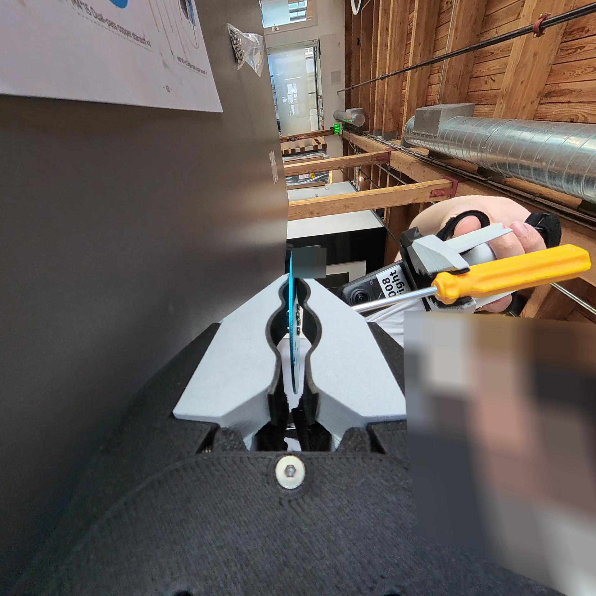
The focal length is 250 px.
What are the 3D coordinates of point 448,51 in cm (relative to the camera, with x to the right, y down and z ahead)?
(178.6, -292.9, 297.0)

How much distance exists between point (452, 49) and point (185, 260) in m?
4.495

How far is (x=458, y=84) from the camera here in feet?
10.367

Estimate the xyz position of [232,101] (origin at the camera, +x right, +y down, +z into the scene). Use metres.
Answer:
(-0.068, -0.204, 0.261)

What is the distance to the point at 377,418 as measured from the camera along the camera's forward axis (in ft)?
0.209

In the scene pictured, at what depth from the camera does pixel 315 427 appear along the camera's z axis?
6.28 inches

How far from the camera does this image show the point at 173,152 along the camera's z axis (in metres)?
0.124

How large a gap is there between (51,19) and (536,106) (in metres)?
3.594

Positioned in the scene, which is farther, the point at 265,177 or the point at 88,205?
the point at 265,177

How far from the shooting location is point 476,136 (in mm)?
2143

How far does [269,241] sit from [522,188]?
277.3 centimetres

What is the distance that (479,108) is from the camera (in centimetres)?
302.6

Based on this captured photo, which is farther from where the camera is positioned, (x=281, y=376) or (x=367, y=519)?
(x=281, y=376)

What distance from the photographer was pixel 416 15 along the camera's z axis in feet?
11.786

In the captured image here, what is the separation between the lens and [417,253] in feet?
0.583

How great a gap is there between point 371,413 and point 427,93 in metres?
5.741

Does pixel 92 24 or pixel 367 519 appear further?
pixel 92 24

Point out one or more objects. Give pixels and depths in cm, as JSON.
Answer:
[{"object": "printed sheet", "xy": [97, 48], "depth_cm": 8.0}, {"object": "blue disc", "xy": [292, 338], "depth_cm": 11.8}, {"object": "silver duct", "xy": [516, 151], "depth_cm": 175.8}, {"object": "dark grey table", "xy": [129, 258], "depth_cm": 8.5}]
